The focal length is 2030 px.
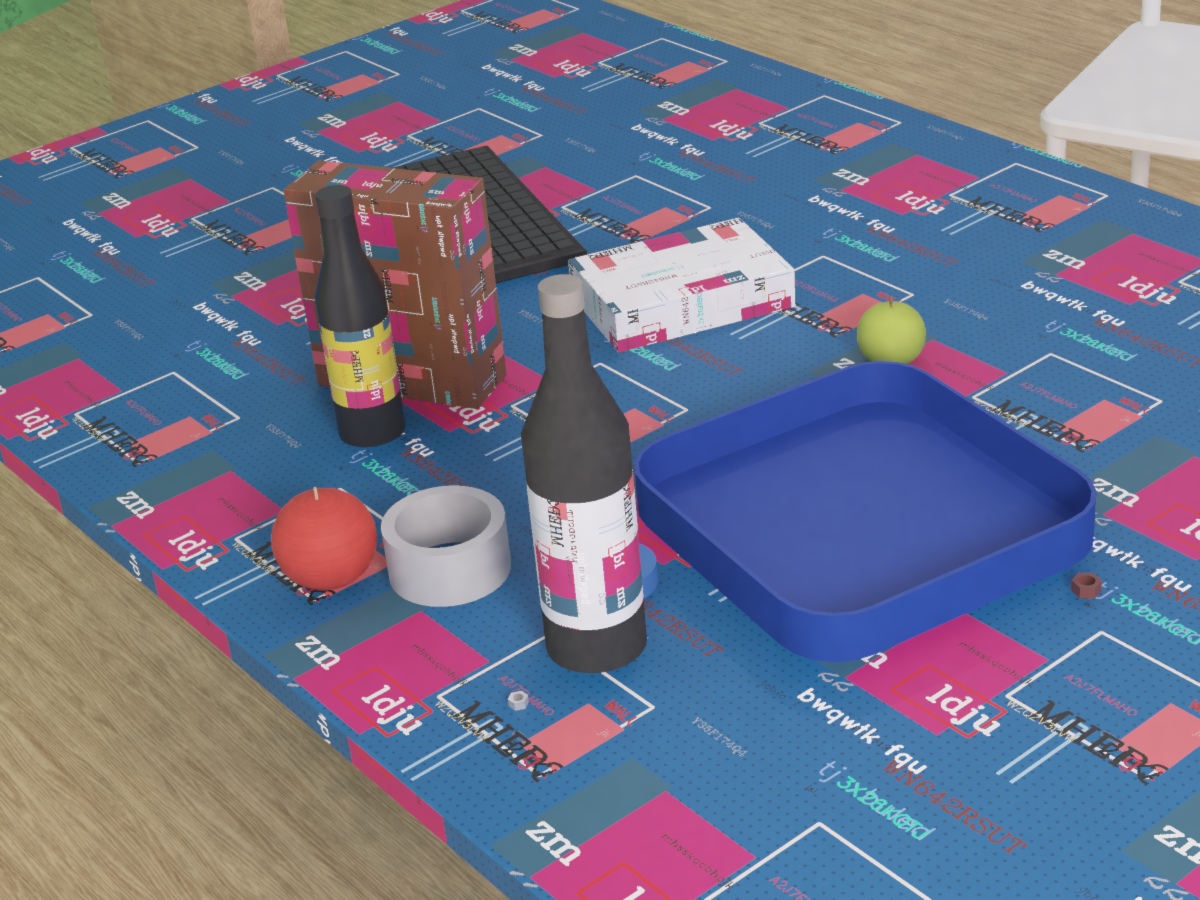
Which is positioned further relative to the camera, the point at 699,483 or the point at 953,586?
the point at 699,483

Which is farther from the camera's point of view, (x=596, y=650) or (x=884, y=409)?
(x=884, y=409)

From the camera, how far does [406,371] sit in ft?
6.00

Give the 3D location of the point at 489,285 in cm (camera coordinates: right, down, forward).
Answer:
(-9.8, -14.6, 180.3)

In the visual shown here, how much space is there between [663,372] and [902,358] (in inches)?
8.52

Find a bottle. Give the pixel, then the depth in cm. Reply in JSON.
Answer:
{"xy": [581, 498], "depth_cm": 140.5}

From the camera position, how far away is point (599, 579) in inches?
56.79

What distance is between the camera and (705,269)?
1.92 metres

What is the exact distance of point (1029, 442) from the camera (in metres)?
1.63

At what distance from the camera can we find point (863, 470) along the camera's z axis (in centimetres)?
168.0

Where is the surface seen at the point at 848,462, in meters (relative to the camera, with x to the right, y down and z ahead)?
(0.207, 0.010, 1.692)

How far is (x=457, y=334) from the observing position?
178.2cm

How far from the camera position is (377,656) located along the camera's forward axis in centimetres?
152.4

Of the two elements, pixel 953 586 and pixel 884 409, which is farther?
pixel 884 409

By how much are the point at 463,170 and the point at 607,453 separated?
895mm

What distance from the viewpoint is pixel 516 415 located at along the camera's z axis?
5.921 feet

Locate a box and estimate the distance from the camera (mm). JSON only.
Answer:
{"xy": [416, 272], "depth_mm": 1763}

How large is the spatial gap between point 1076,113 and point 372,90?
3.369ft

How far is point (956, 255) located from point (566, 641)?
720 mm
